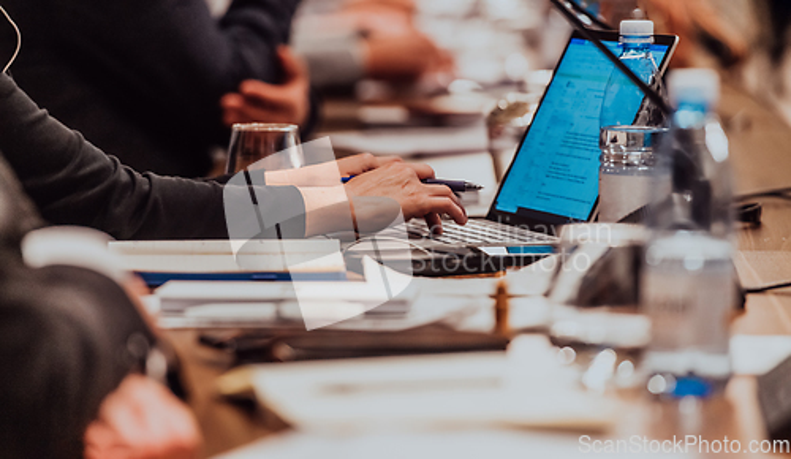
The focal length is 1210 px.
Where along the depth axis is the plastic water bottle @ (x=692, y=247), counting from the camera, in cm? 77.0
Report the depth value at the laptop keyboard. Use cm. 109.4
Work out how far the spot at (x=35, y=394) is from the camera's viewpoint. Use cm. 79.0
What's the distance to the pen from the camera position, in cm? 111.8
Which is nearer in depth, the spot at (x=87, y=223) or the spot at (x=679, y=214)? spot at (x=679, y=214)
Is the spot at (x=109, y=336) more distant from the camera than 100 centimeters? nope
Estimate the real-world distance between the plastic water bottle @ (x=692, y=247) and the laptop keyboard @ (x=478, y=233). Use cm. 34.3
